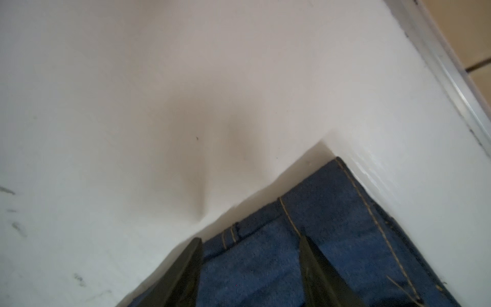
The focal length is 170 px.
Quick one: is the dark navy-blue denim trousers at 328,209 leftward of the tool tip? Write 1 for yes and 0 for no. 0
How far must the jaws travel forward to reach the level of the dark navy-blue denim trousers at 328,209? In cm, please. The dark navy-blue denim trousers at 328,209: 1.0 centimetres.
